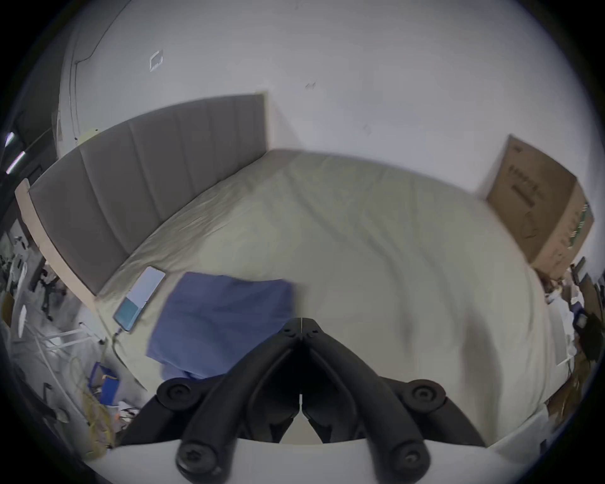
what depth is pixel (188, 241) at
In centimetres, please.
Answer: Somewhere near 41.7 centimetres.
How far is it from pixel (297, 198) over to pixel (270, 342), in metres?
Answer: The distance is about 0.516 metres.
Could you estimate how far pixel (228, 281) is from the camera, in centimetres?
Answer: Maybe 31.3 centimetres.
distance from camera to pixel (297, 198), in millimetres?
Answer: The depth is 557 millimetres.
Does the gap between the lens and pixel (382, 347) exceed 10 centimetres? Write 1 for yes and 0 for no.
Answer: 1
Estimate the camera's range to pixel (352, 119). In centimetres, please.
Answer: The camera is 81.5 centimetres from pixel (352, 119).
